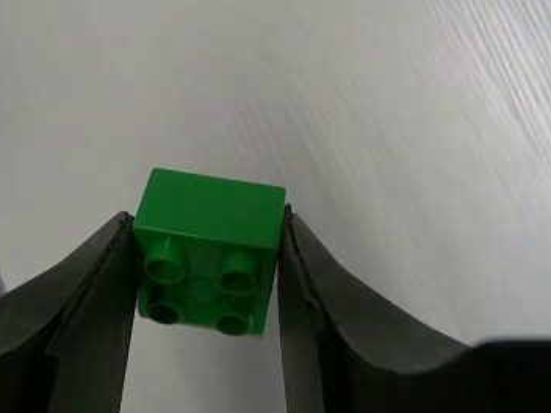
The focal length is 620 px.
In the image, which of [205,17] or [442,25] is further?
[205,17]

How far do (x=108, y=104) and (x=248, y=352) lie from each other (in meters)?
0.16

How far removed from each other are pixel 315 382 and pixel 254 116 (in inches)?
9.78

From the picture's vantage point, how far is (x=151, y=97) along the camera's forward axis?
1.087ft

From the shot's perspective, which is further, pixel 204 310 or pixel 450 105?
pixel 450 105

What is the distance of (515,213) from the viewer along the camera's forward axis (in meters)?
0.29

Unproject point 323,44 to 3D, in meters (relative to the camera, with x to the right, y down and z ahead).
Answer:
(0.024, -0.082, 0.306)

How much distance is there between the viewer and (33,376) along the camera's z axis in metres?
0.07

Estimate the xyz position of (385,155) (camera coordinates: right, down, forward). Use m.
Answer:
(0.053, -0.025, 0.302)

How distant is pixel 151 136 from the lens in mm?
333

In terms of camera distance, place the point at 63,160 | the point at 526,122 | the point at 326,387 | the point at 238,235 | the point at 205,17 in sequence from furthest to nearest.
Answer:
the point at 63,160
the point at 205,17
the point at 526,122
the point at 238,235
the point at 326,387

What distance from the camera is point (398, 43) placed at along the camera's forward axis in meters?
0.30

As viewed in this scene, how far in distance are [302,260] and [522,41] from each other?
0.22m

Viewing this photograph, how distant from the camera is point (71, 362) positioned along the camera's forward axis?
3.27 inches

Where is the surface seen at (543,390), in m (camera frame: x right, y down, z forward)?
(0.014, 0.010, 0.034)

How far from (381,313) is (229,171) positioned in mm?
240

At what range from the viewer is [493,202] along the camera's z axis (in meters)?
0.29

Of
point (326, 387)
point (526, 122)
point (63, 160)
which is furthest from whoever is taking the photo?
point (63, 160)

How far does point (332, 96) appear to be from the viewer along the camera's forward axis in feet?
1.01

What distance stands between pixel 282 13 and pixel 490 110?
0.11 meters

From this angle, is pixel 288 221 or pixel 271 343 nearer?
pixel 288 221

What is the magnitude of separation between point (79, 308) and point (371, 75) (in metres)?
0.24

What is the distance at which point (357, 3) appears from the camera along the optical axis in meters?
0.30
